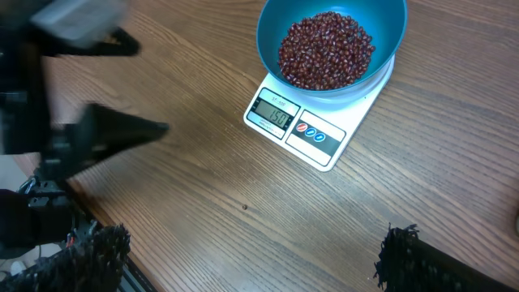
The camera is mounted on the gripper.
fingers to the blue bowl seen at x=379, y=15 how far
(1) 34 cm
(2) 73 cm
1
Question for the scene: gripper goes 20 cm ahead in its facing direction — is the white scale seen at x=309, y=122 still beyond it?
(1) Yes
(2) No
1
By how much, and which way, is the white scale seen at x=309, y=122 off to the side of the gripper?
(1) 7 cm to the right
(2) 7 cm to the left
1
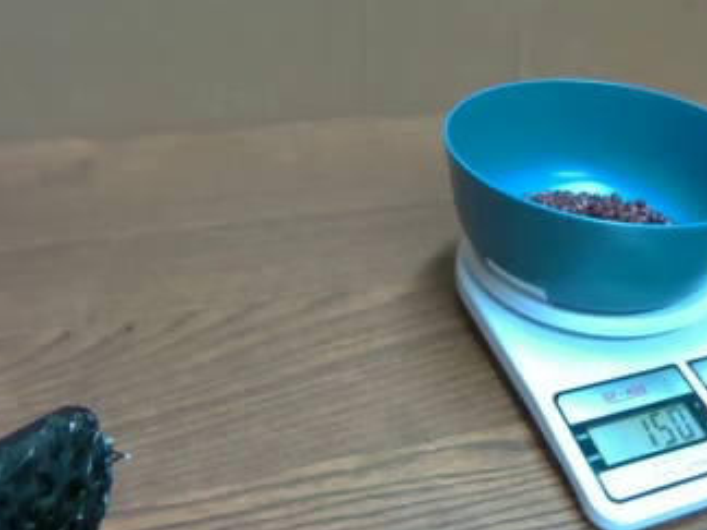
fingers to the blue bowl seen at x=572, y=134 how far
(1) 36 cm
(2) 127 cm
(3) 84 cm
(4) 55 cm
1
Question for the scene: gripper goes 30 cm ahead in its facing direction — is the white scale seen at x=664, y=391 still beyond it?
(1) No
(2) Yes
1
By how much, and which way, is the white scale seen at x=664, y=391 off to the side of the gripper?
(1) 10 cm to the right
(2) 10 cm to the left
1
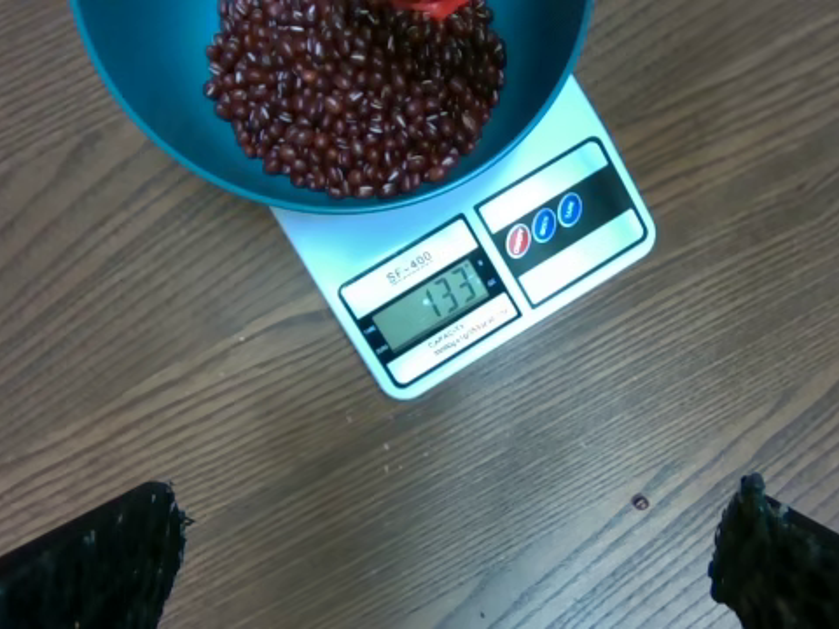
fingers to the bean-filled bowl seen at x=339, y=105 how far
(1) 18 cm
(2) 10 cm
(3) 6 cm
1
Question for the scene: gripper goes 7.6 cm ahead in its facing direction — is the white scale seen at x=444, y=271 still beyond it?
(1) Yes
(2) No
1
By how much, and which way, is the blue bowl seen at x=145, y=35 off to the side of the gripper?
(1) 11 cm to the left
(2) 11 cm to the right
1
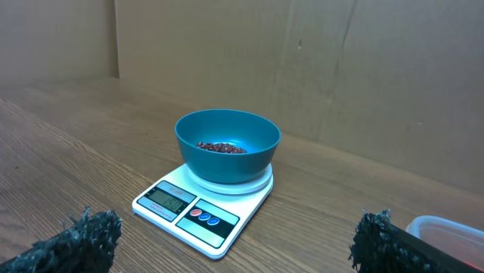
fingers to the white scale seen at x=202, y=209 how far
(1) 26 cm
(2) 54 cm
1
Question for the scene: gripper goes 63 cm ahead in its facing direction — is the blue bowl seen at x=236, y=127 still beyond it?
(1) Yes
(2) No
2
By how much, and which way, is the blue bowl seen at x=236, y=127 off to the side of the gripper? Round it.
1 cm to the left
